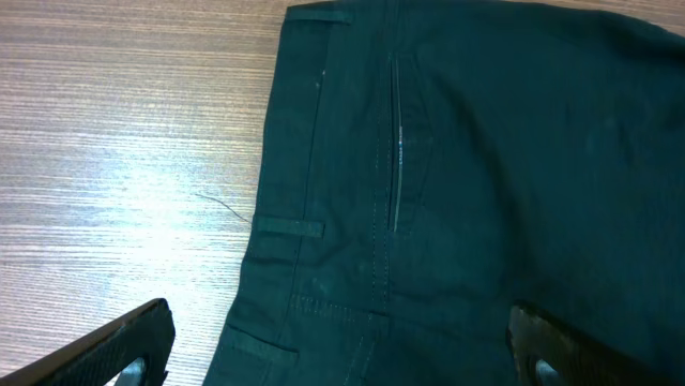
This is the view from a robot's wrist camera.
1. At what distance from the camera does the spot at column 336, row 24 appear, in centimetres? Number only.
28.2
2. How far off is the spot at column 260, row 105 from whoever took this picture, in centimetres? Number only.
26.8
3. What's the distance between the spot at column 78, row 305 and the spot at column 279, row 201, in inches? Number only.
6.1
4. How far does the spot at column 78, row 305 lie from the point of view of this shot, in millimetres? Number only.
237
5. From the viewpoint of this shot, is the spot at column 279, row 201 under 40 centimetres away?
Yes
